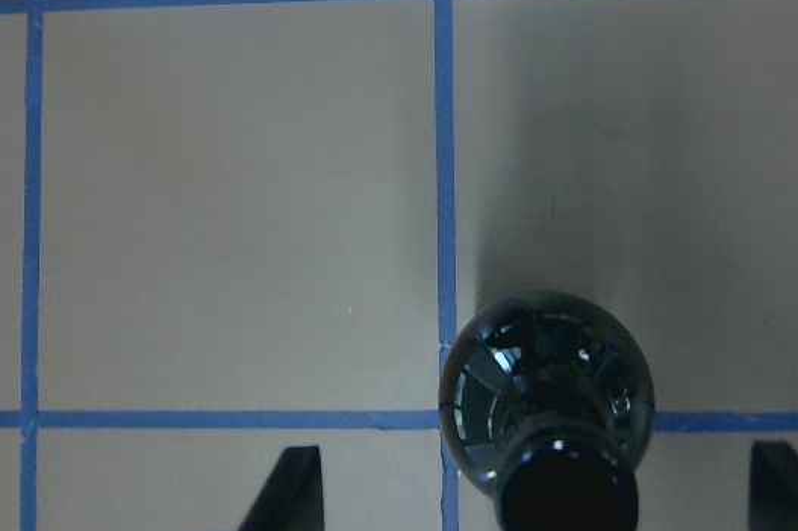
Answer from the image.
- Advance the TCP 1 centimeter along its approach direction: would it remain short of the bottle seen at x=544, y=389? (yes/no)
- yes
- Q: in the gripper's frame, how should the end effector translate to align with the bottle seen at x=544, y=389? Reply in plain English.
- 0.5 centimeters right and 0.8 centimeters up in the tool frame.
